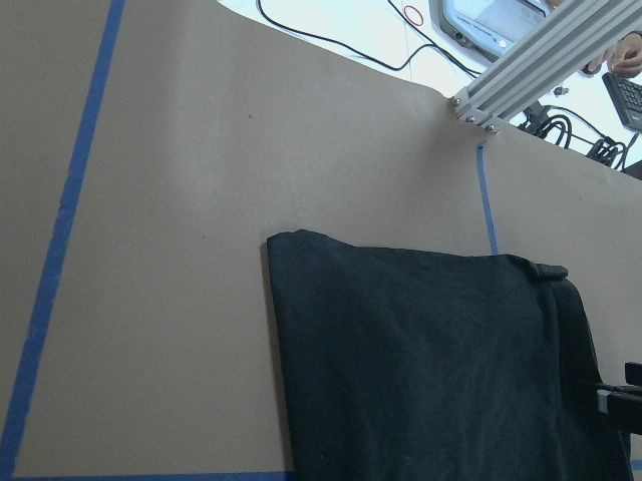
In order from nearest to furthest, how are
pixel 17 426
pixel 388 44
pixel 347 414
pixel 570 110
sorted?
pixel 17 426 < pixel 347 414 < pixel 388 44 < pixel 570 110

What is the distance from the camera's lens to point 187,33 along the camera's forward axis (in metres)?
0.406

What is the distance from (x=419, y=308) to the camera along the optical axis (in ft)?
1.331

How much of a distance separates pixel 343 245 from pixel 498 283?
0.577ft

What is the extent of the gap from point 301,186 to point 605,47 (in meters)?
0.327

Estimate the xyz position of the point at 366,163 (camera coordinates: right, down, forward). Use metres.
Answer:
(0.044, -0.077, 0.453)

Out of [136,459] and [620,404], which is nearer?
[136,459]

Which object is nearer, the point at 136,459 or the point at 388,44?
the point at 136,459

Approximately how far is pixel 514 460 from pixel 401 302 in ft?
0.534

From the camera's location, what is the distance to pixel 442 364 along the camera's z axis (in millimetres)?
392

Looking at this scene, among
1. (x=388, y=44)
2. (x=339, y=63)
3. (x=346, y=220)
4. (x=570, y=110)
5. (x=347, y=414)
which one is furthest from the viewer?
(x=570, y=110)

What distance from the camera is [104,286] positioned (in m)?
0.299

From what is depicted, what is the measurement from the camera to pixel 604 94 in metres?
1.034

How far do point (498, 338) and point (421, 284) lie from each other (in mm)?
91

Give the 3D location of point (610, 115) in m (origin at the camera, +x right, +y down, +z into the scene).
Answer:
(0.625, -0.277, 1.006)

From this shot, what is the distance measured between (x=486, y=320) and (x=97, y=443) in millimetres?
332

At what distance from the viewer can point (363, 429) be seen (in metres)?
0.333

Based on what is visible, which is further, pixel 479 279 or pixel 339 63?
pixel 339 63

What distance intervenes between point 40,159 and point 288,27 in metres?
0.427

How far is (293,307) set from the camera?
0.351 meters

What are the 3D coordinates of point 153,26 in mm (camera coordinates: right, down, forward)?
(-142, -183, 393)

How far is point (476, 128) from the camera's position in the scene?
1.833ft

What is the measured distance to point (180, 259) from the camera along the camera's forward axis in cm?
33.0
